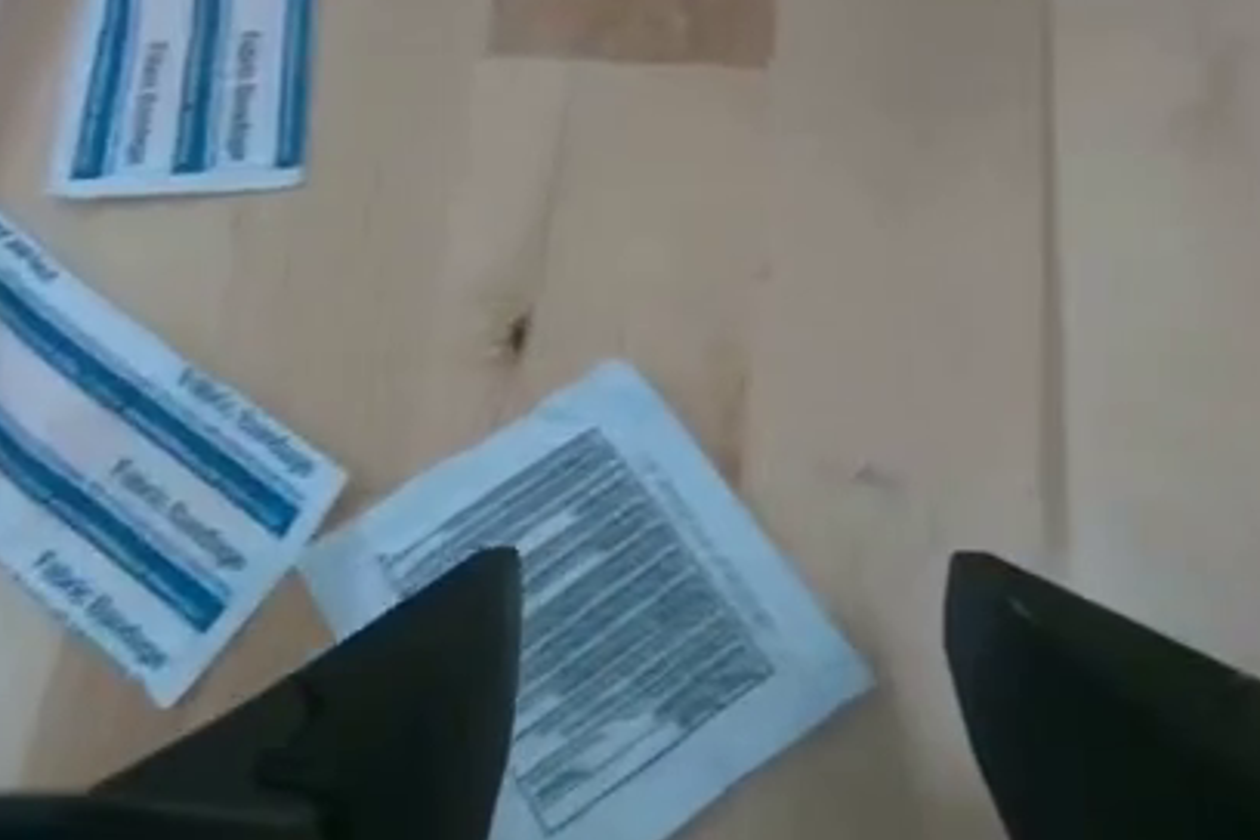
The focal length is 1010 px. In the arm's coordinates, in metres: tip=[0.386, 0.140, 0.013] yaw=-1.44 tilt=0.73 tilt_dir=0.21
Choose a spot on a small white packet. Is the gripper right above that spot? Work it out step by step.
Small white packet: pixel (128, 486)
Going straight down, the gripper lands at: (739, 615)
Error right in the picture ≈ -0.082 m
Error up in the picture ≈ 0.018 m
Picture right, in the arm's axes = (cos(yaw), sin(yaw)) = (cos(-1.44), sin(-1.44)) = (0.130, -0.991)
Picture up, in the arm's axes = (-sin(yaw), cos(yaw)) = (0.991, 0.130)
Move = error right · picture right + error up · picture up = -0.082 · (0.130, -0.991) + 0.018 · (0.991, 0.130) = (0.007, 0.084) m
Goal = tip + move = (0.386, 0.140) + (0.007, 0.084) = (0.393, 0.224) m
Distance to move = √(0.007² + 0.084²) = 0.084 m
Lined up (within 0.02 m)? 0.084 ≥ 0.02, so no
